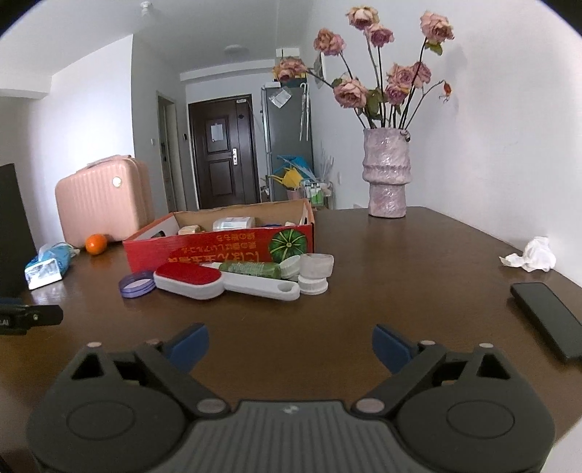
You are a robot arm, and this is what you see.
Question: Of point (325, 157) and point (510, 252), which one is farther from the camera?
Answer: point (325, 157)

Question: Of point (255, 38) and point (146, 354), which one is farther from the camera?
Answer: point (255, 38)

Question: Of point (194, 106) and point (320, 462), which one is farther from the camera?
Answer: point (194, 106)

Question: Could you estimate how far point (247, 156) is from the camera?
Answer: 4.61 m

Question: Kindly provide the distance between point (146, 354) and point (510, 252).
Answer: 0.59 m

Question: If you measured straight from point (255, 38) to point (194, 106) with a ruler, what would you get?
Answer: 1.89 m

